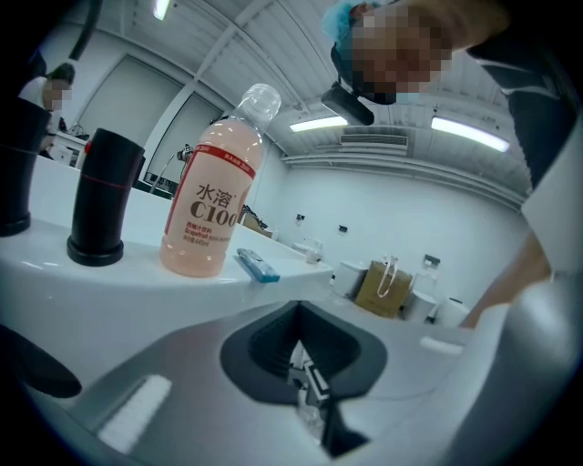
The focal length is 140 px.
Please tell me the depth of the surface at (326, 166) as seen from the camera. Report lengths in feet. -> 10 ft
In this image, which is closer: the pink bottle at (210, 197) or the surface at (383, 255)? -> The pink bottle at (210, 197)
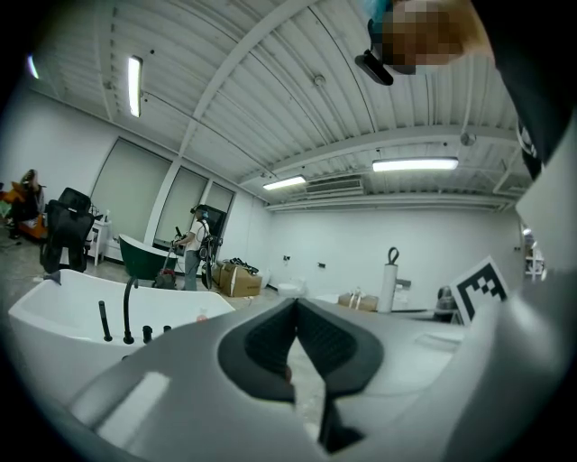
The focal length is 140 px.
Please tell me the depth of the surface at (205, 270) as seen from the camera. Report lengths in feet. -> 6 ft
In this image, which is closer: the person at (194, 257) or the surface at (304, 186)? -> The person at (194, 257)
